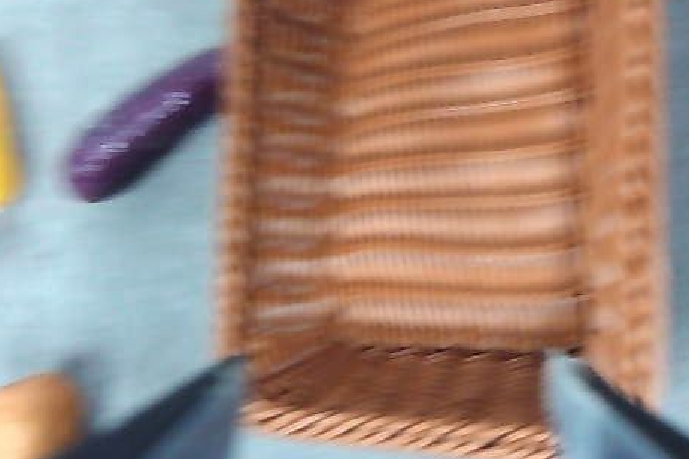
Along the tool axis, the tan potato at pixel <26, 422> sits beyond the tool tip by 21 cm.
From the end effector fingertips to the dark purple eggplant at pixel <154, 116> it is 30 cm.
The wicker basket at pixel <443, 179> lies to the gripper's right.
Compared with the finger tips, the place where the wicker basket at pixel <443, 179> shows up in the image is higher.
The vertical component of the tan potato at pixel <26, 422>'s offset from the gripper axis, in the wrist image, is 16 cm down.
